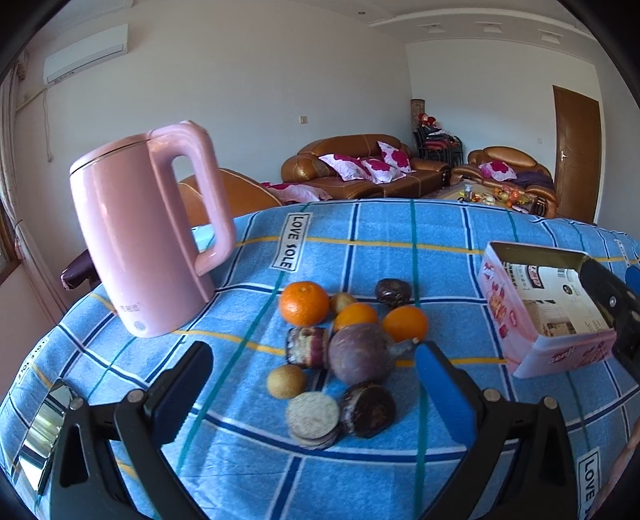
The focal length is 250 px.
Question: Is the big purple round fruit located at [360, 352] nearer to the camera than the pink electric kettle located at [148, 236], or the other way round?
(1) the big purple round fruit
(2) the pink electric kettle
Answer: (1)

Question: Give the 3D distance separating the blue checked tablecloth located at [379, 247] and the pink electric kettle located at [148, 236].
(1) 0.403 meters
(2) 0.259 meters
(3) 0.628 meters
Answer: (2)

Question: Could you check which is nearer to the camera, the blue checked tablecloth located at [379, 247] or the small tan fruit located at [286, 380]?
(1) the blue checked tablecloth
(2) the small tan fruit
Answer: (2)

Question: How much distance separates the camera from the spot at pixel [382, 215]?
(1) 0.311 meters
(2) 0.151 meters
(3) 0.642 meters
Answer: (1)

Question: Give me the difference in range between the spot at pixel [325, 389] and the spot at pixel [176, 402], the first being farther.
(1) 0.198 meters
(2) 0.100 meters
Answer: (2)

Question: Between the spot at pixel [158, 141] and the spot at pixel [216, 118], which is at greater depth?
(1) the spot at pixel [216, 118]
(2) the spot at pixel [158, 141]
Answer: (1)

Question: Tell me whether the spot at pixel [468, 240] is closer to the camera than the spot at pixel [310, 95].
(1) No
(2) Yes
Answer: (2)

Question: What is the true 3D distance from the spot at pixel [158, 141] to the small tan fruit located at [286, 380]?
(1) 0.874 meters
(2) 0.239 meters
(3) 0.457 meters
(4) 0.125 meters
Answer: (2)

